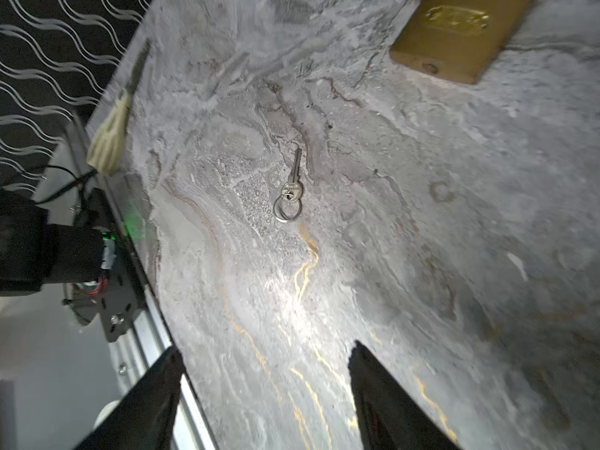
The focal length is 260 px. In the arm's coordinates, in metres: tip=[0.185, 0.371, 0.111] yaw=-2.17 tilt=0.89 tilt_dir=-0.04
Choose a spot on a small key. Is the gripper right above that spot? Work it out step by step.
Small key: at (292, 190)
Going straight down, the gripper lands at: (341, 325)
Gap right in the image ≈ -0.031 m
Gap up in the image ≈ 0.096 m
Image right, in the arm's axes = (cos(yaw), sin(yaw)) = (cos(-2.17), sin(-2.17)) = (-0.564, -0.826)
Image up, in the arm's axes = (-sin(yaw), cos(yaw)) = (0.826, -0.564)
Move = gap right · image right + gap up · image up = -0.031 · (-0.564, -0.826) + 0.096 · (0.826, -0.564) = (0.097, -0.029) m
New position = tip + move = (0.185, 0.371) + (0.097, -0.029) = (0.282, 0.342) m
Distance to move = √(0.097² + (-0.029)²) = 0.101 m
Lined up (within 0.02 m)? 0.101 ≥ 0.02, so no
